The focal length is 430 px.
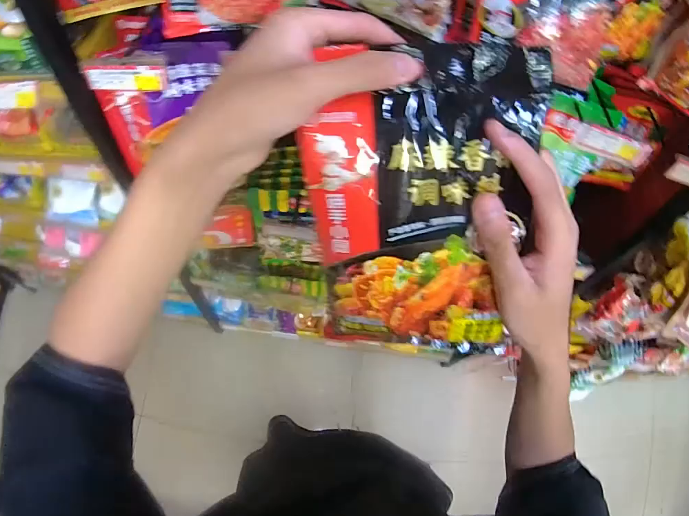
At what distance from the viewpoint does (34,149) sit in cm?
57.1

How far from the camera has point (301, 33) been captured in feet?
0.698

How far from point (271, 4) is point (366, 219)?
0.244 metres

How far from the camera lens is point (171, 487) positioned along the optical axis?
0.976m

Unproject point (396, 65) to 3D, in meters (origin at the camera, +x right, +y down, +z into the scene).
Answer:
(0.031, -0.101, 0.208)

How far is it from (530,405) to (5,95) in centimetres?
73.9

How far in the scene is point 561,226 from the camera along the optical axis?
23.2 centimetres

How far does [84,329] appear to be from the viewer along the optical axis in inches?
10.16

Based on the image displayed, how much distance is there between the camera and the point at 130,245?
9.41 inches

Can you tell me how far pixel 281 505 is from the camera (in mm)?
385

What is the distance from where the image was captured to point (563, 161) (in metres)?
0.557

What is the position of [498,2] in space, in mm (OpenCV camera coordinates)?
(149, -221, 309)

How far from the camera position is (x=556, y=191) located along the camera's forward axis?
224mm

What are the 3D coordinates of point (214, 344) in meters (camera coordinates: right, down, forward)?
(-0.472, 0.323, 1.492)
